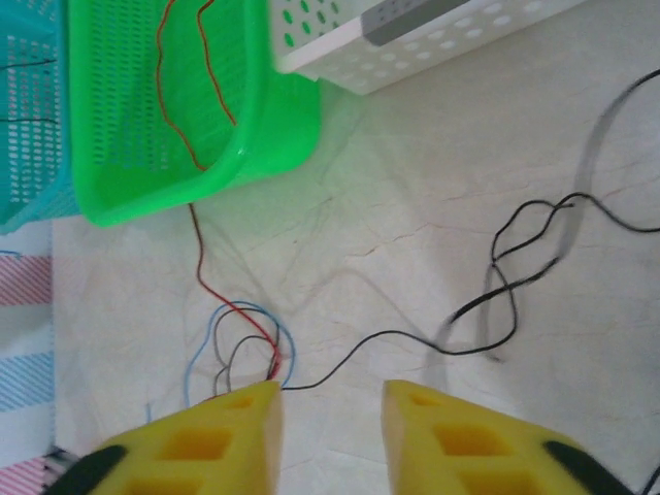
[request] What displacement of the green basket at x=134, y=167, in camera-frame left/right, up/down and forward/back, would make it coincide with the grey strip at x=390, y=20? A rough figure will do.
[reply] 220 mm right, 21 mm up and 224 mm back
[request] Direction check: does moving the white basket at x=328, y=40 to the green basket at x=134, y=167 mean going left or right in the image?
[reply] left
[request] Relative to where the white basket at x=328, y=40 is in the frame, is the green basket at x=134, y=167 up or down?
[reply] down
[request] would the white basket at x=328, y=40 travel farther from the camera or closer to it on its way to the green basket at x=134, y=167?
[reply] farther
